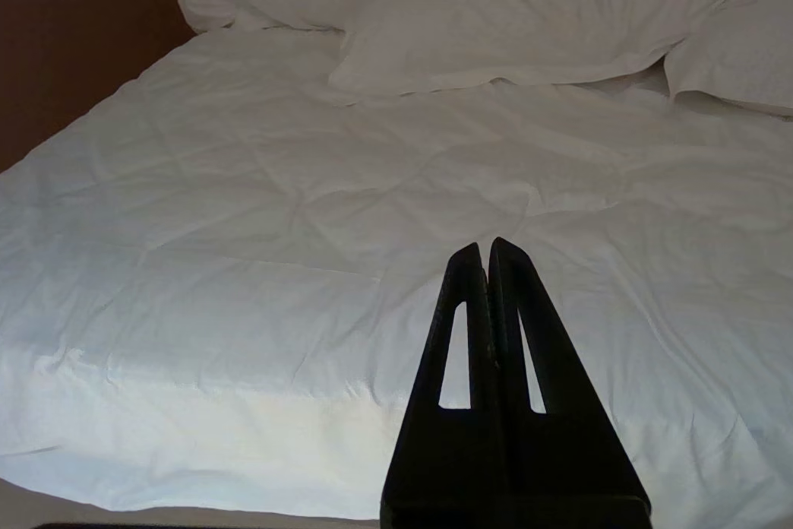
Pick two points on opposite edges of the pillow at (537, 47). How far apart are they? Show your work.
Physical size: about 60.1 cm
Opposite edges: (342, 47), (671, 47)
Apparent size = 671 - 342 = 329 px
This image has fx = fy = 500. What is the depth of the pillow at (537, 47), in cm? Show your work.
Distance = focal length * physical size / apparent size = 500 * 60.1 / 329 = 91.3 cm
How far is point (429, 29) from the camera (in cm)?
90.7
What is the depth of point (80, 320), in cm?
55.3
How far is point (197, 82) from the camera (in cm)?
96.9
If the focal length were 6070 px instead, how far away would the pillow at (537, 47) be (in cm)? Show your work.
Distance = focal length * physical size / apparent size = 6070 * 60.1 / 329 = 1108.8 cm
